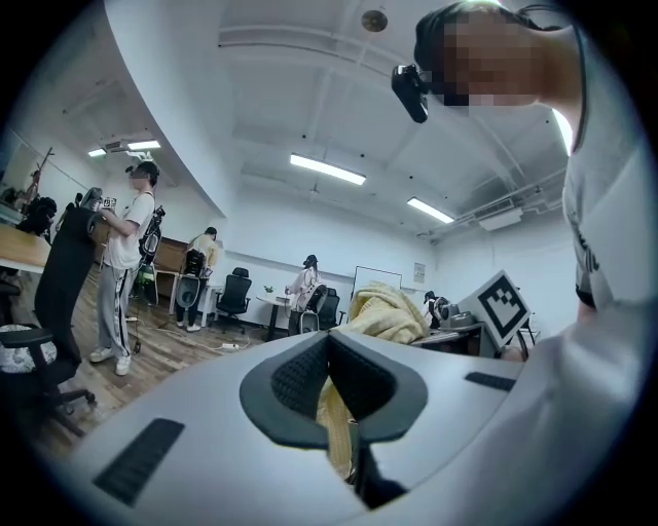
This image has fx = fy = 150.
How far off is point <260, 255> from whoever took this picture in m?
Answer: 2.90 m
distance point <260, 255> and point <287, 223>
Answer in m.
Answer: 0.84 m
Estimate the distance from the camera to point <298, 242>. Answer in m.
Answer: 3.10 m
Check: point <287, 223> nearer than 7.3 m to camera? Answer yes or no.
Answer: Yes
Find the distance between point <189, 225> and the camera. Answer in m.
Answer: 2.59 m
Estimate the distance from the camera to point <377, 172>. Answer in m.
Answer: 2.47 m
